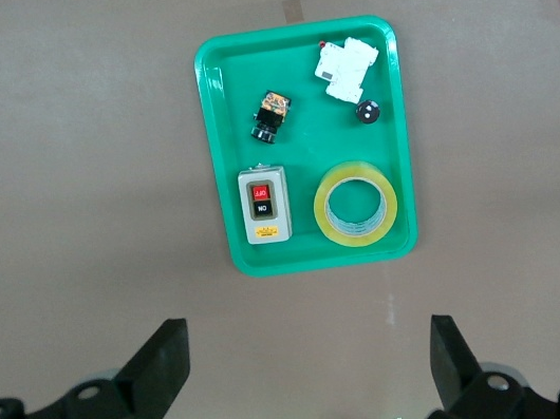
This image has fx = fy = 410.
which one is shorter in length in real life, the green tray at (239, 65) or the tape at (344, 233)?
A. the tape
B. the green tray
A

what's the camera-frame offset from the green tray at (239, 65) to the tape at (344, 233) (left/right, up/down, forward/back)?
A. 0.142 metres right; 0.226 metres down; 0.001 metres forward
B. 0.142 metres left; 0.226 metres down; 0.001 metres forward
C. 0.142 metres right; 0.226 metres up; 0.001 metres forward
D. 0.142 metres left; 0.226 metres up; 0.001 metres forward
A

